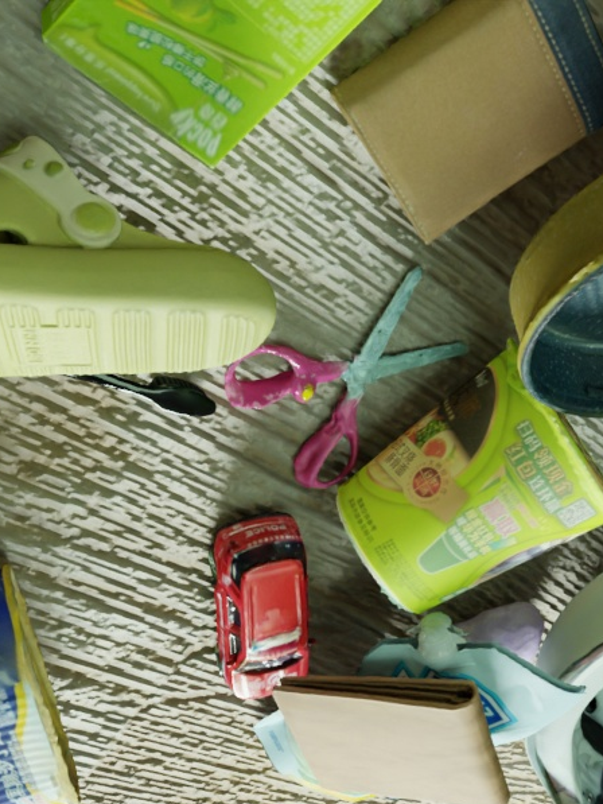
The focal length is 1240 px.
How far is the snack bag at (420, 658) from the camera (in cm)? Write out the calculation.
Edge pixels: (279, 773), (542, 621)
Actual size ≈ 17.3 cm
Apparent size = sqrt((542 - 279)^2 + (773 - 621)^2) = 304 px
Distance = focal length * actual size / apparent size = 1240 * 17.3 / 304 = 70.6 cm
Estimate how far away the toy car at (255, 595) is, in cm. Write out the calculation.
Edge pixels: (258, 516), (265, 698)
Actual size ≈ 9.9 cm
Apparent size = sqrt((265 - 258)^2 + (698 - 516)^2) = 182 px
Distance = focal length * actual size / apparent size = 1240 * 9.9 / 182 = 67.5 cm
